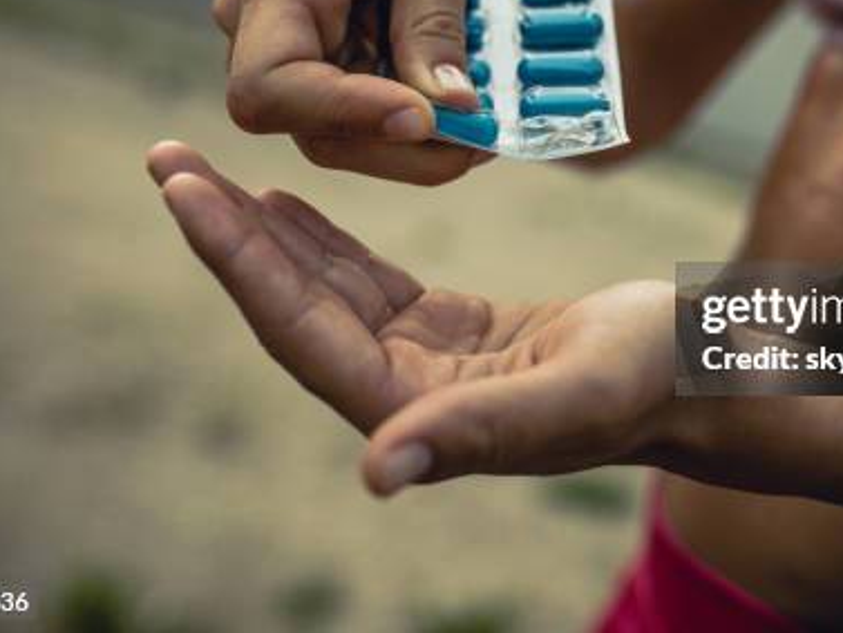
1. What's the camera depth reading for the blister pack near x=542, y=63 in m?
0.467 m.
2. What's the camera depth reading for the pill near x=562, y=104 in m?
0.459 m.
3. What's the camera depth reading for the spot at pixel x=633, y=350 in m?
0.395 m.
4. What's the camera depth reading for the spot at pixel x=437, y=68 in m?
0.437 m.
5. What's the camera depth reading for the spot at pixel x=589, y=421 in m?
0.381 m.
6. What's the camera depth reading for the spot at pixel x=408, y=121 in m?
0.409 m.
7. For the log: distance between the pill near x=562, y=104 and the blister pack near x=542, y=63 in m?
0.015 m.
